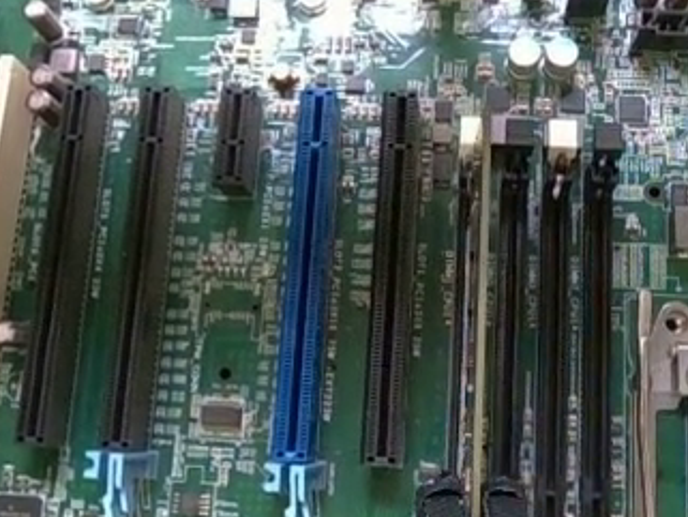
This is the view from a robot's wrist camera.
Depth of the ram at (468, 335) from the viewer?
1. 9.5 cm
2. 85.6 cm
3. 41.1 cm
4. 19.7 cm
4

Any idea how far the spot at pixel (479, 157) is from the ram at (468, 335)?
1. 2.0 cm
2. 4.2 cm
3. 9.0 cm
2

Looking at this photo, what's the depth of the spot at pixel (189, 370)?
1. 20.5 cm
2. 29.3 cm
1

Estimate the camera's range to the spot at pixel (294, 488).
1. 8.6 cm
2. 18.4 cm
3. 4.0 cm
2

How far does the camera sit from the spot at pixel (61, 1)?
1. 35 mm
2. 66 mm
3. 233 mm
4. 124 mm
3

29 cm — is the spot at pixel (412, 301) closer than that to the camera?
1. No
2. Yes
2

